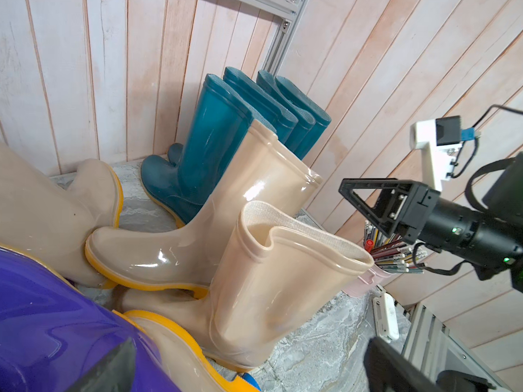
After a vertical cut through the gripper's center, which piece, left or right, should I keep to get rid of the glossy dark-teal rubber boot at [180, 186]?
Right
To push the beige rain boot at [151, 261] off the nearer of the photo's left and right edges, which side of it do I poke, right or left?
Right
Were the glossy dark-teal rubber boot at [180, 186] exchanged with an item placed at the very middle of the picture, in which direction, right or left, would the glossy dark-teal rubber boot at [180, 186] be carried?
Right
